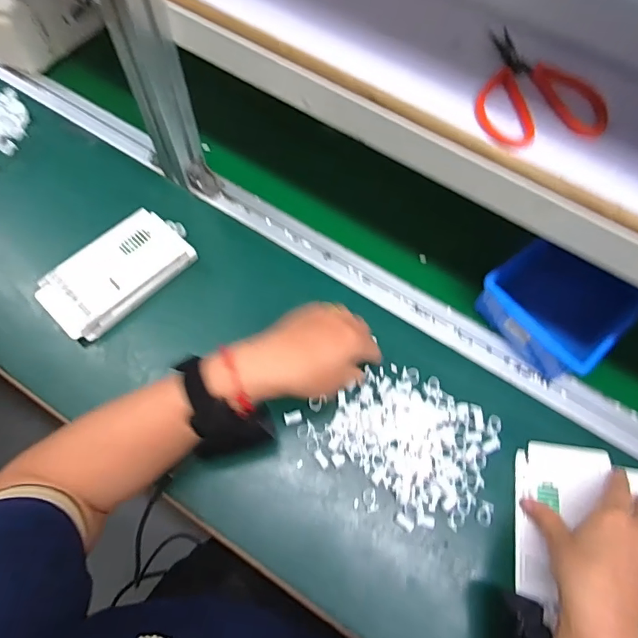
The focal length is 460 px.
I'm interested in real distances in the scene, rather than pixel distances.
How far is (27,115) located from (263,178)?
1.056 feet

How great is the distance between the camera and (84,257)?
503mm

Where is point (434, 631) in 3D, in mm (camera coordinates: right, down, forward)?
(102, 277, 404)

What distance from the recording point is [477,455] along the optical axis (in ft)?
1.512

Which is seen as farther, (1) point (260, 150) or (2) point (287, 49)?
(1) point (260, 150)

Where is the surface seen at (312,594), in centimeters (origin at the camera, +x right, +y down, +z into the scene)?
(-0.6, 25.1, 41.6)

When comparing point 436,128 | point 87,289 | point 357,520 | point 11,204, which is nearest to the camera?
point 436,128

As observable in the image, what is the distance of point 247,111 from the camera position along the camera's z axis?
0.614 metres

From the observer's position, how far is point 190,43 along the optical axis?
0.441m

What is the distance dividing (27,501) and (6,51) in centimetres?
61.0

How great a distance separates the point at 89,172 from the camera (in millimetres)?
600

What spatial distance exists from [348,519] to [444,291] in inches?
13.17

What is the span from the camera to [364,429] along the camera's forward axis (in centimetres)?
46.3

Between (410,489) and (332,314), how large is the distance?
189 millimetres

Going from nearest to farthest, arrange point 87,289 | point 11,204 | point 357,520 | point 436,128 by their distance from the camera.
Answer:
point 436,128, point 357,520, point 87,289, point 11,204

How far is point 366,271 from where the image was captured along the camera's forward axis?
559 mm

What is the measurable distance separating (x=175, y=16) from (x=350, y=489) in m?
0.475

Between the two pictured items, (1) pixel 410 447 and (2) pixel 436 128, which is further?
(1) pixel 410 447

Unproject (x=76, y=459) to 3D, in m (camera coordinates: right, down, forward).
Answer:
(-0.186, 0.108, 0.350)

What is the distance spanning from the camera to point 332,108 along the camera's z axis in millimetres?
545

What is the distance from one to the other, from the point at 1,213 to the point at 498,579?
68.6 centimetres

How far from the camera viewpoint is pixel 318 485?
451 millimetres

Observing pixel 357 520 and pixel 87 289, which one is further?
pixel 87 289
